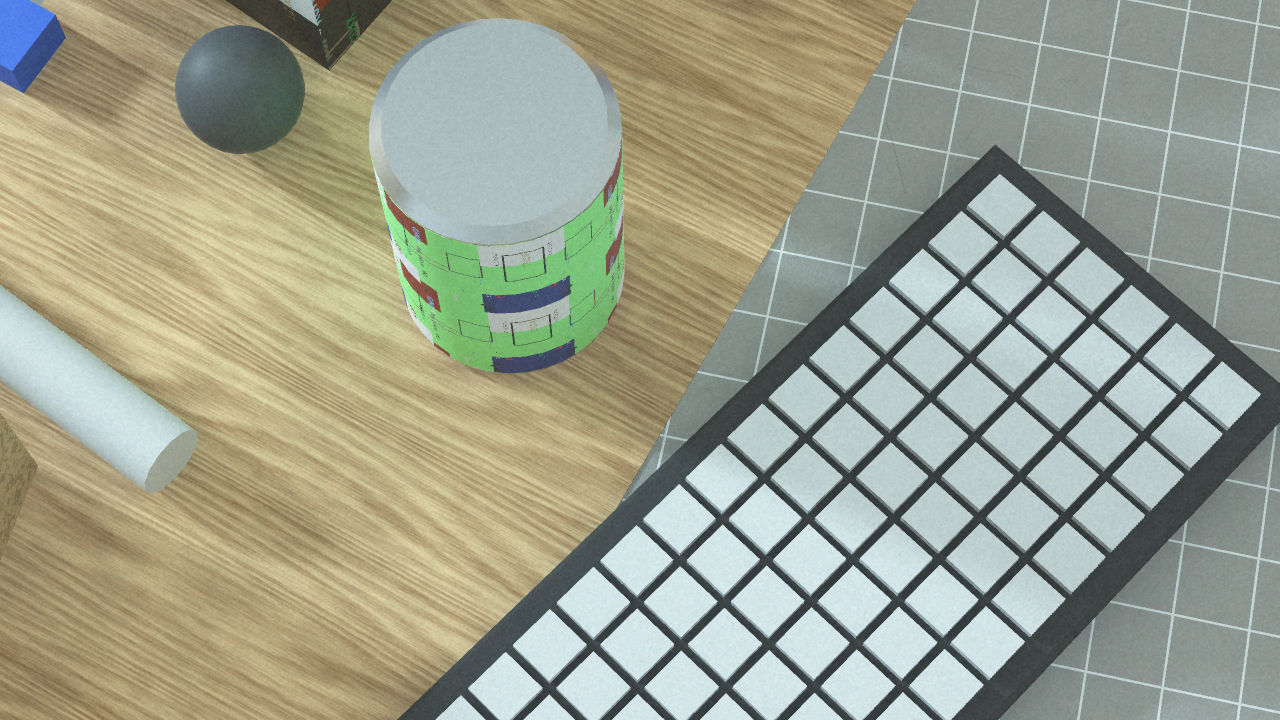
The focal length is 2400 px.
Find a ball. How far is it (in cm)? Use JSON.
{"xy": [239, 89], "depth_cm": 78.0}
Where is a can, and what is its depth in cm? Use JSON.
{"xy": [502, 192], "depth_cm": 69.0}
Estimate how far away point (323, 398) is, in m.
0.784
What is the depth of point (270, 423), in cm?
78.1
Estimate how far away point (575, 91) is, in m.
0.702
